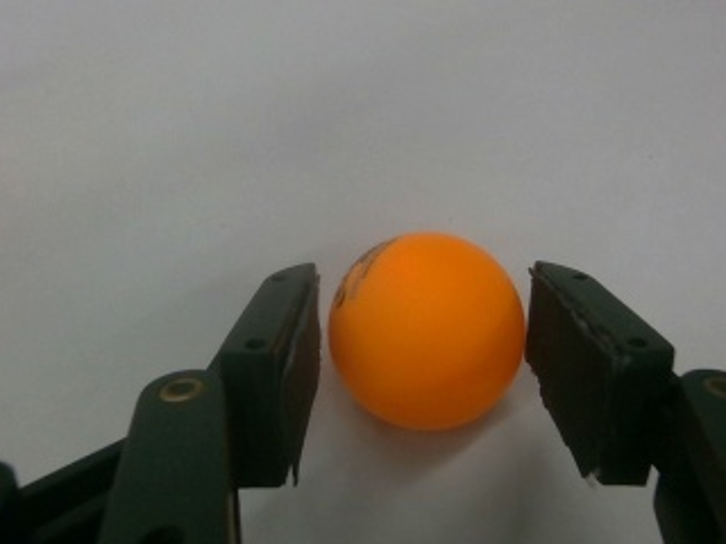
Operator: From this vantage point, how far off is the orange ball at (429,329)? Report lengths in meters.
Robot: Maybe 0.08 meters.
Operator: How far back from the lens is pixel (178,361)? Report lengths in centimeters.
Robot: Approximately 12 centimeters.
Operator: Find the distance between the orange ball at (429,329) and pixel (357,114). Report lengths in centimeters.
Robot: Around 9 centimeters, point to point.
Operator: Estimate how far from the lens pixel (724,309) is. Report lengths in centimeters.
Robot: The depth is 13 centimeters.
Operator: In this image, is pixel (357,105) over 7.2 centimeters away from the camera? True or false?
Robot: true
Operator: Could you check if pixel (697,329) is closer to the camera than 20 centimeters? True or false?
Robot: true
